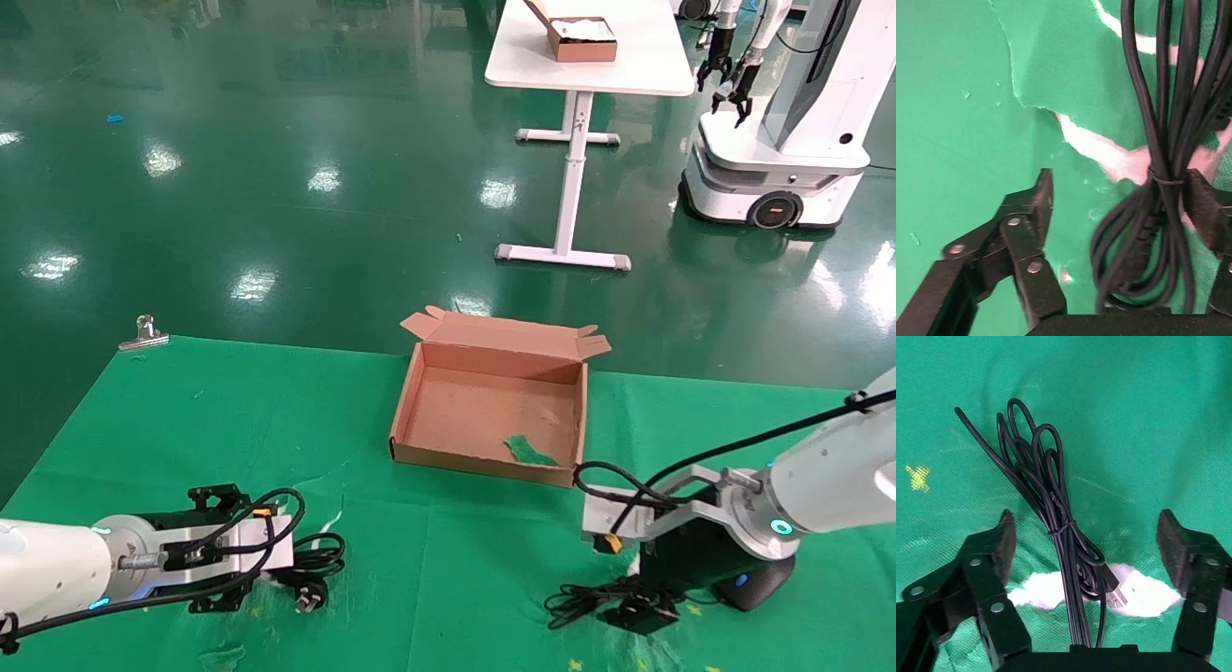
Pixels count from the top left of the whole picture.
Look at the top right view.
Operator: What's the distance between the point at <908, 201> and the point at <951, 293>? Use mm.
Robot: About 288 mm apart.
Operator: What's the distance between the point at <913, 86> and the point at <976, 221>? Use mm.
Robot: About 131 mm apart.
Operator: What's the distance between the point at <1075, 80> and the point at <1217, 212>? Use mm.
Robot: About 113 mm apart.
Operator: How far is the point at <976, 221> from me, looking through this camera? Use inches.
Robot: About 11.3 in.
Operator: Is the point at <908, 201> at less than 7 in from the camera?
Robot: No
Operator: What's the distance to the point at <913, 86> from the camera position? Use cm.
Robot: Somewhere near 28.2 cm.
